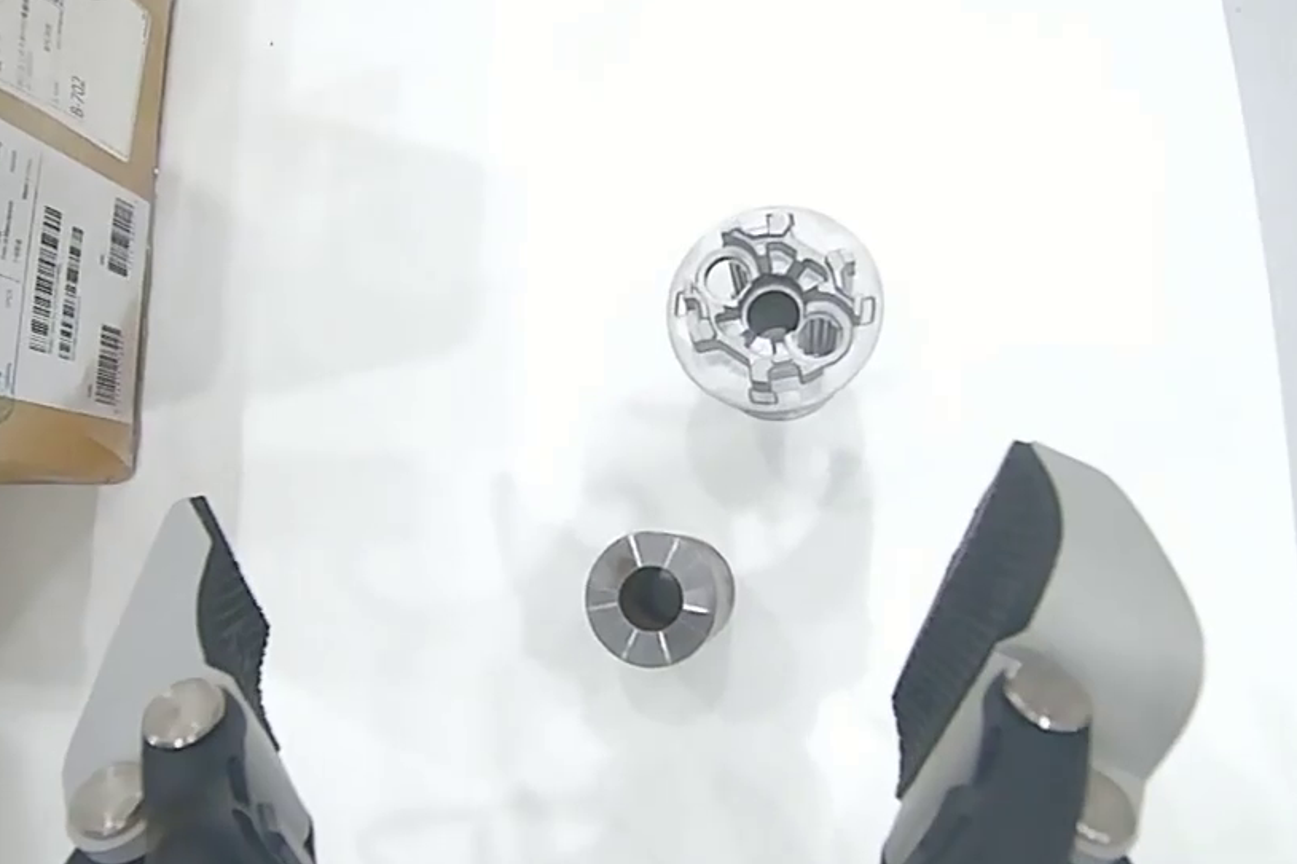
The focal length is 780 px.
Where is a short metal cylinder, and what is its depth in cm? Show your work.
Location: (658, 593)
Endpoints: (585, 599), (733, 599)
Size in the image = 733 − 585 = 148 px
Real size ≈ 4.7 cm
Distance from the camera = focal length × real size / size in the image = 780 × 4.7 / 148 = 24.8 cm
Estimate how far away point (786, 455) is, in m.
0.260
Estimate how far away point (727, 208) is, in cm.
27.6
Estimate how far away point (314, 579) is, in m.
0.299
